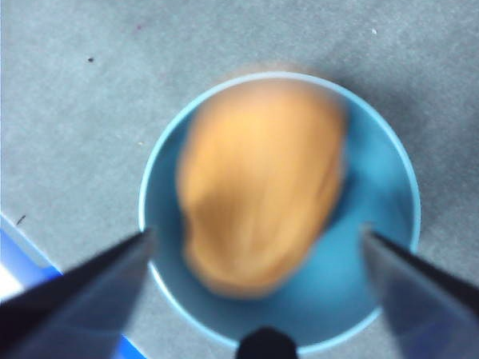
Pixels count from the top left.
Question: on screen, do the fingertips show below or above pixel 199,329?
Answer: The fingertips appear above pixel 199,329 in the picture.

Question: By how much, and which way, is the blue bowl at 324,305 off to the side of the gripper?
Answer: 2.9 cm to the right, approximately.

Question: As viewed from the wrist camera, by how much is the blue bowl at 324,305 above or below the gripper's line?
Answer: Approximately 4.9 cm down.

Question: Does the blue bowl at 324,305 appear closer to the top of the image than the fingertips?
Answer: No.

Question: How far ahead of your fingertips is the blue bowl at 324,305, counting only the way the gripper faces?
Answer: The blue bowl at 324,305 is 1.8 cm ahead.

